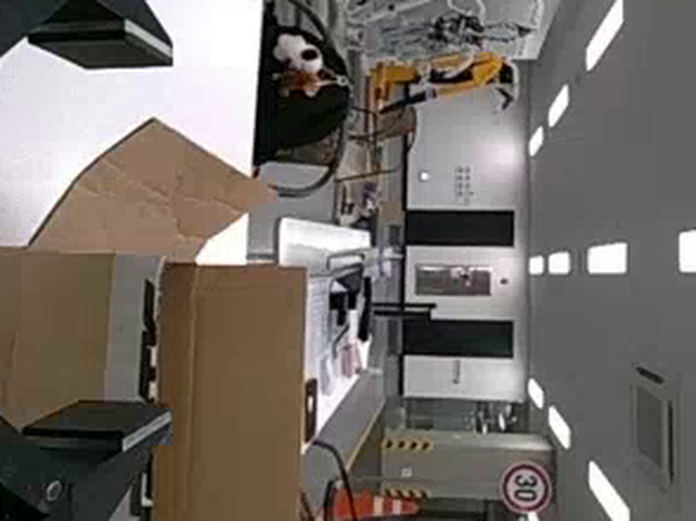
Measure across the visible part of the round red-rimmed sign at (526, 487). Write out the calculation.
Real span: about 42.5 cm
Edges: (503, 487), (550, 487)
Span in the image = 550 - 503 = 47 px
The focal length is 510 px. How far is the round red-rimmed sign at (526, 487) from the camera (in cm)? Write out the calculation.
Distance from the camera = focal length * real span / span in the image = 510 * 42.5 / 47 = 461.2 cm
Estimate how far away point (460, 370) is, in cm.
912.6
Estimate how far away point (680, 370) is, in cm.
357.5
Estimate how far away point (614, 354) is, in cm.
495.9
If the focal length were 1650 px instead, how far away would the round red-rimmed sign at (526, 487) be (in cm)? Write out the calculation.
Distance from the camera = focal length * real span / span in the image = 1650 * 42.5 / 47 = 1492.0 cm
